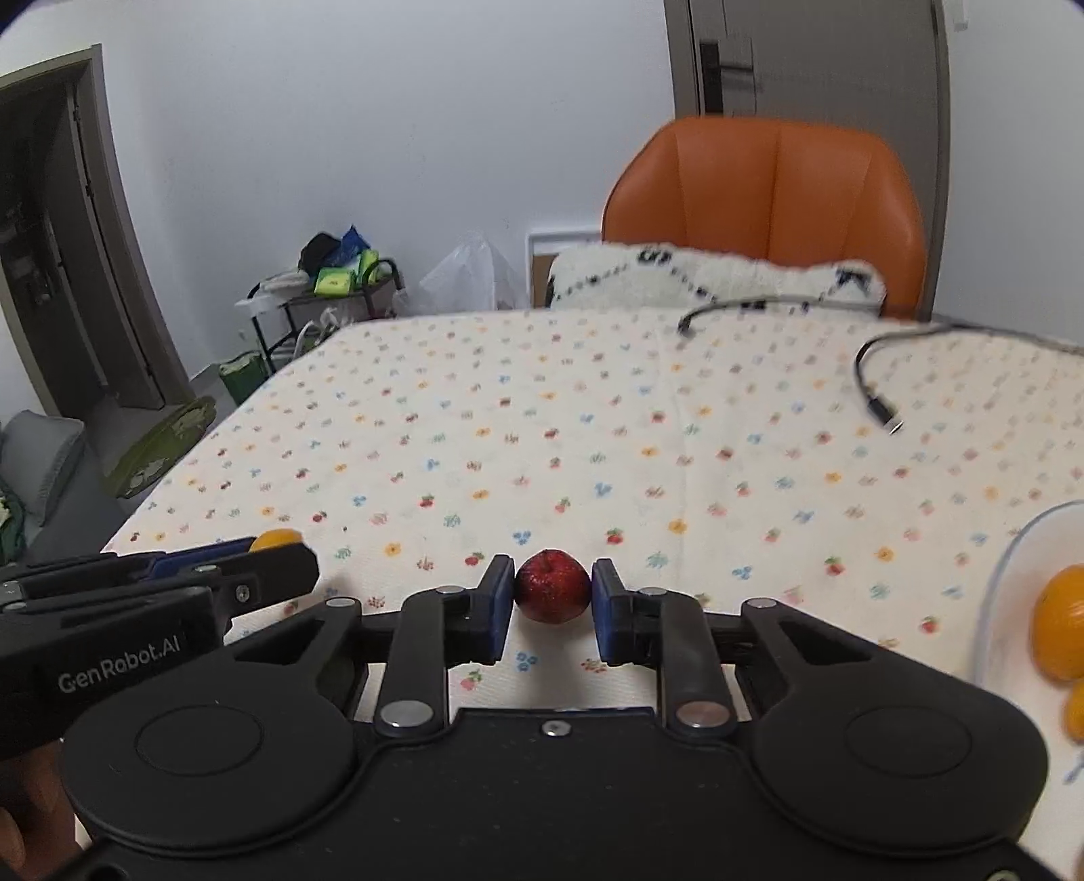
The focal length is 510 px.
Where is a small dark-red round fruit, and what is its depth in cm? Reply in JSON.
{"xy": [553, 595], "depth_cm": 13.3}
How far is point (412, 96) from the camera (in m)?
1.325
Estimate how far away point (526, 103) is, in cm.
129.3
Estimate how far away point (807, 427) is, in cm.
24.2
